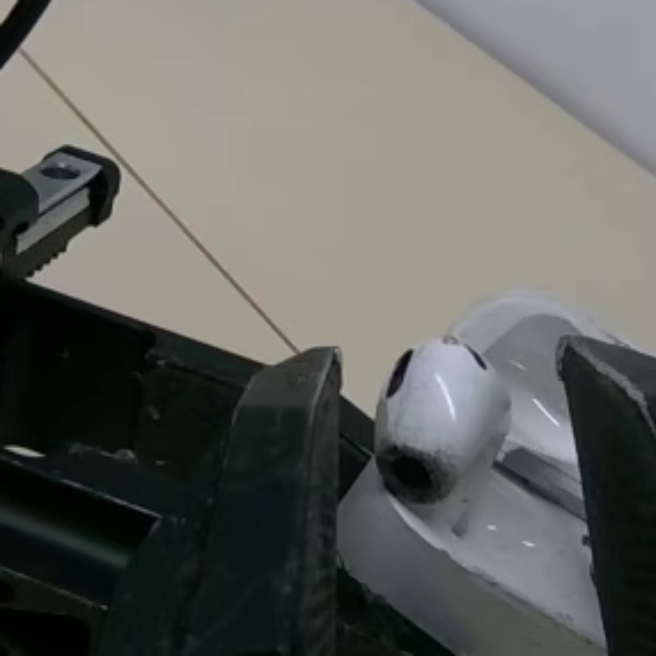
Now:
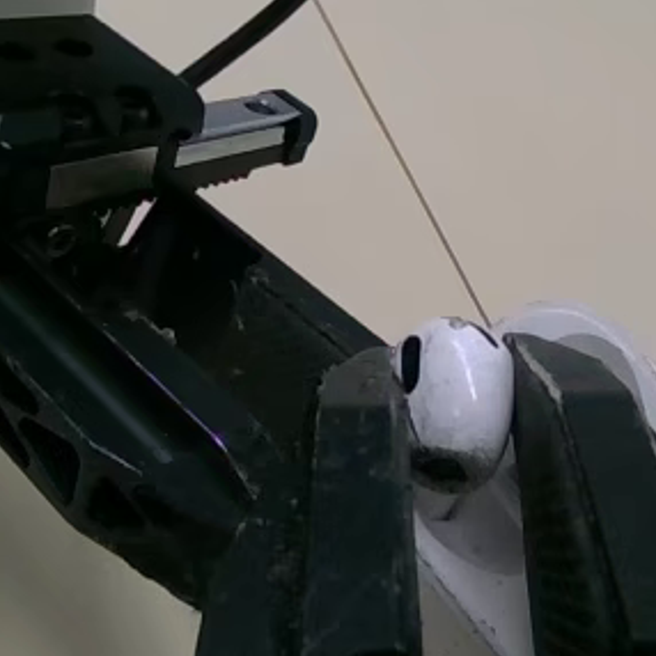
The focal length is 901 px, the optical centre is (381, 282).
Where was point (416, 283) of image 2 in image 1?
[221, 326]
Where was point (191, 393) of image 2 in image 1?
moved
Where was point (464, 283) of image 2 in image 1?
[269, 313]
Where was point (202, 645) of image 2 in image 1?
on the gripper
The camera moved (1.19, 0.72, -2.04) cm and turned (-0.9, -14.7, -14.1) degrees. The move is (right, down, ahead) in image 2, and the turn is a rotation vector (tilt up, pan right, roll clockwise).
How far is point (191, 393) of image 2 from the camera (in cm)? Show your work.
Match in image 1: it moved, so can't triangulate
Estimated depth ≈ 10.7 cm
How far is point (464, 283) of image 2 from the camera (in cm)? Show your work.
Match in image 1: (269, 313)
Lens distortion: small
With the camera's turn undone = (269, 313) rotated by (0.9, 14.7, 14.1) degrees = (497, 299)
Disparity in x = 497 − 464 = 33 px
Pixels from centre = 497 − 381 = 116 px
Depth = (focal length × move right − pixels from centre × move ahead) ÷ disparity = (901 × 1.19 − 116 × (-2.04)) ÷ 33 = (1072.19 − (-236.64)) ÷ 33 = 1308.83 ÷ 33 = 39.7 cm
